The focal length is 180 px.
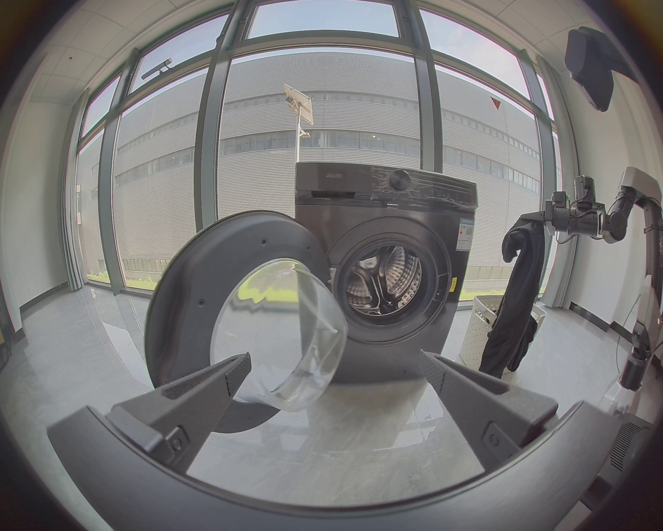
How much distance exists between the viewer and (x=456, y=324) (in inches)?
44.44

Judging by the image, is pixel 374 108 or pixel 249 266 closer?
pixel 249 266

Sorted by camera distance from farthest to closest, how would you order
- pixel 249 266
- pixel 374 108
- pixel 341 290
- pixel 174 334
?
pixel 374 108
pixel 341 290
pixel 249 266
pixel 174 334

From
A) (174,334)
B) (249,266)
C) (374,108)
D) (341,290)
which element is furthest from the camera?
(374,108)

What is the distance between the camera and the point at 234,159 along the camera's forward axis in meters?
1.035

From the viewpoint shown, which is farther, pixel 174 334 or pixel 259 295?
pixel 259 295

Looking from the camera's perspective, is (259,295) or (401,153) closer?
(259,295)

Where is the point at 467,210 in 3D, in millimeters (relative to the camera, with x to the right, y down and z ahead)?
(450, -186, 494)

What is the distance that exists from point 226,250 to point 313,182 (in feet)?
1.113

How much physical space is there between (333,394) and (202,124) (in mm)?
1720

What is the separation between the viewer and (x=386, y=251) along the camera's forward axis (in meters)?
0.560

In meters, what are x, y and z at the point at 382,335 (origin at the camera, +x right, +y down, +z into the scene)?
(0.186, 0.257, 0.628)

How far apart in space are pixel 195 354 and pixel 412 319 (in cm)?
64.7

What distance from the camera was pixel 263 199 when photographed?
1.120m

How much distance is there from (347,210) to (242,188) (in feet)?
3.162

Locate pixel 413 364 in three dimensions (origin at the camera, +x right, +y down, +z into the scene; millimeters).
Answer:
(356, 430, 677)

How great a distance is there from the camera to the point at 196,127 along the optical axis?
84.5cm

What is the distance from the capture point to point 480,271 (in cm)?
126.4

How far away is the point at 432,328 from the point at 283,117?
4.823 feet

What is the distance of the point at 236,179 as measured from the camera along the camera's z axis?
1075 mm

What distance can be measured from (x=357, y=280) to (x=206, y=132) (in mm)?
1337

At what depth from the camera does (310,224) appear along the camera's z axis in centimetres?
51.2

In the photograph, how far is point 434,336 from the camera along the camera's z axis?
63.7 centimetres
